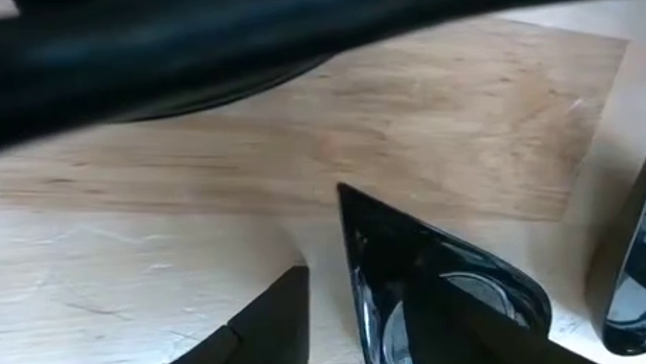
> Work out how far point (604,323) is from the camera's viewpoint. Use inches. Return JSON.
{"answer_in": 5.0}
> Determine whether point (607,213) or point (97,94) is closer to the camera. Return JSON.
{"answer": "point (97,94)"}
> Depth to point (105,10), please. Use inches. Return JSON.
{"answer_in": 3.0}
> What distance separates point (207,37) from the camera? Use inches. Return JSON.
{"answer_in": 3.2}
> Tell me the distance between the camera and point (221,282). Use inches. Return JSON.
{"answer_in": 4.0}
> Where along the depth axis is point (267,48), counting from the camera? Use inches. Return JSON.
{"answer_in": 3.3}
> Find the distance between point (105,10) and point (221,282). Use inches. Return JSON.
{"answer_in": 2.3}
> Based on this photo, what's the distance between point (207,37) and point (267,48)? Use inches. Return JSON.
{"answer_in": 0.4}
